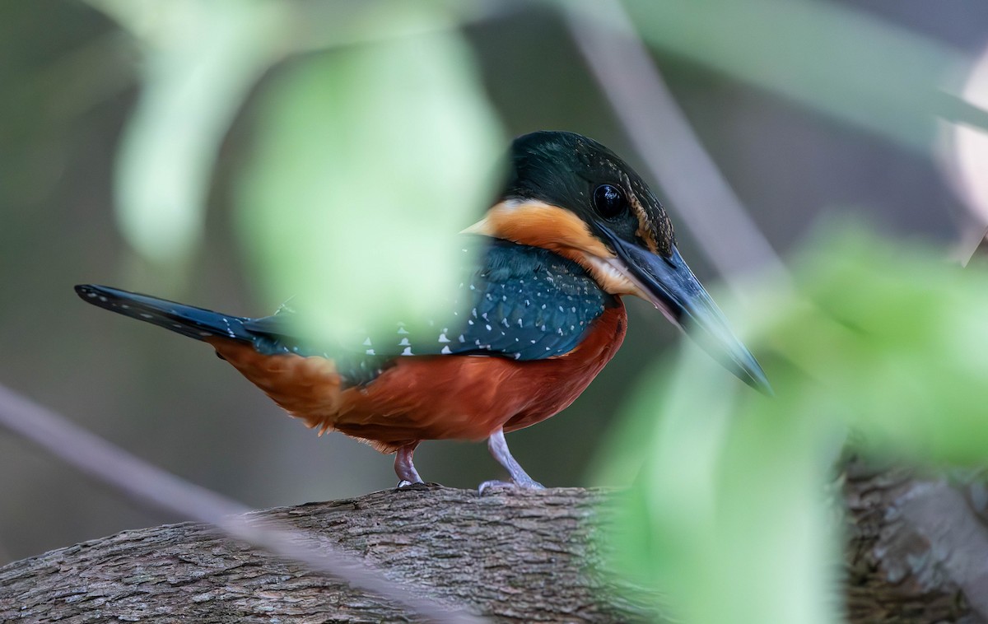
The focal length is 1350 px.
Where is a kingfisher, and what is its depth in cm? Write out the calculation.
Location: (490, 318)
Edges: (85, 300), (682, 260)
Size in pixels = √((682 - 85)² + (300 - 260)²) = 598 px
Actual size ≈ 16.5 cm
Distance = focal length × actual size / size in pixels = 1350 × 16.5 / 598 = 37.2 cm
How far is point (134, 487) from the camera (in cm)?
19.1
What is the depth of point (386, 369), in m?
0.355
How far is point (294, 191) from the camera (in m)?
0.183
